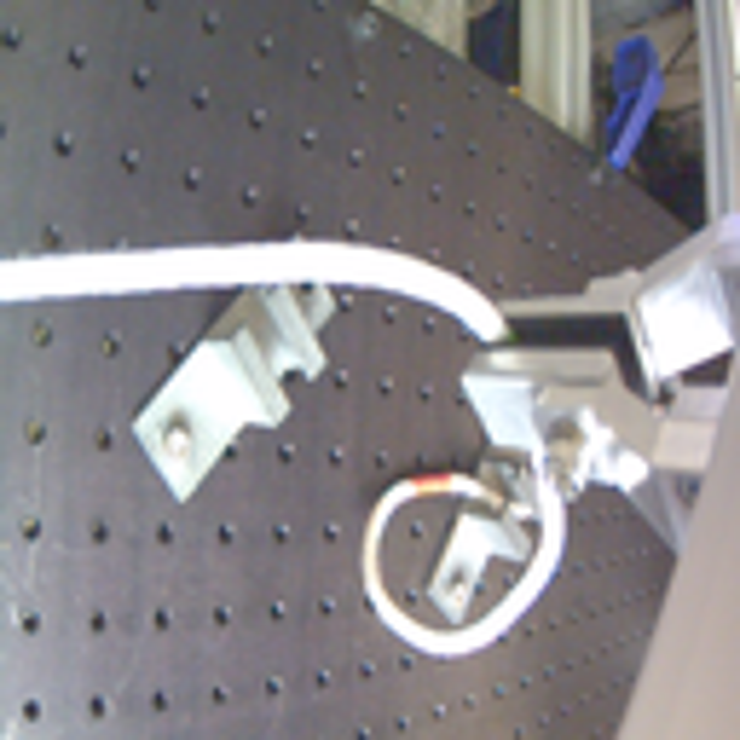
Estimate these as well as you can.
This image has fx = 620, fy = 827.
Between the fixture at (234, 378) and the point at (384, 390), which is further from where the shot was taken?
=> The point at (384, 390)
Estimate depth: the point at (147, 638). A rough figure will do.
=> 21cm
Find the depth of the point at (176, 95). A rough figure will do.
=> 22cm
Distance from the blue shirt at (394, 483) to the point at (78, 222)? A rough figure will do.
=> Not in the image
